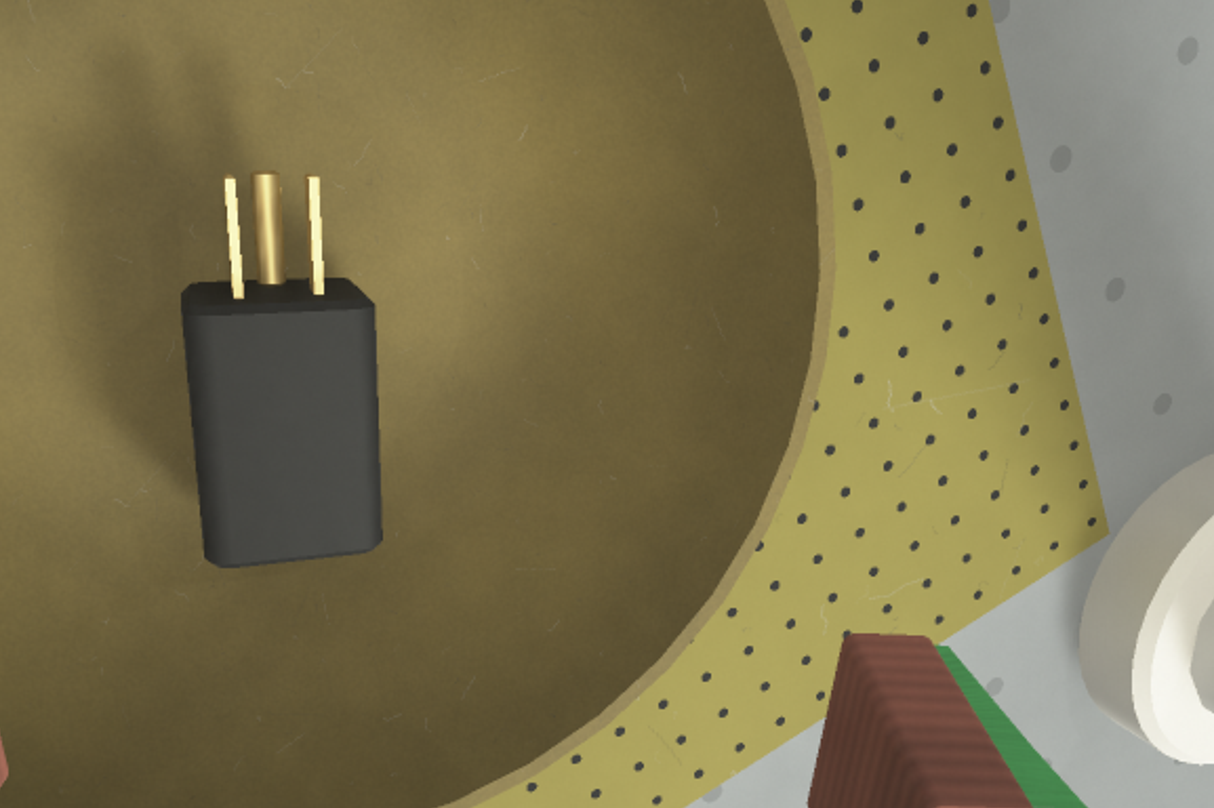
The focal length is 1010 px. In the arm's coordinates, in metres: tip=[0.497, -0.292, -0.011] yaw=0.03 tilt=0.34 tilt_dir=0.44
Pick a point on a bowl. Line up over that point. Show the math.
Bowl: pixel (7, 371)
Going straight down, the gripper lands at: (329, 508)
Offset right in the picture ≈ -0.051 m
Offset up in the picture ≈ 0.020 m
Picture right, in the arm's axes = (cos(yaw), sin(yaw)) = (cos(0.03), sin(0.03)) = (1.000, 0.030)
Picture up, in the arm's axes = (-sin(yaw), cos(yaw)) = (-0.030, 1.000)
Move = offset right × picture right + offset up × picture up = -0.051 × (1.000, 0.030) + 0.020 × (-0.030, 1.000) = (-0.052, 0.018) m
Target = tip + move = (0.497, -0.292) + (-0.052, 0.018) = (0.445, -0.274) m
Distance to move = √((-0.052)² + 0.018²) = 0.055 m
Lined up before moving (within 0.02 m)? 0.055 ≥ 0.02, so no
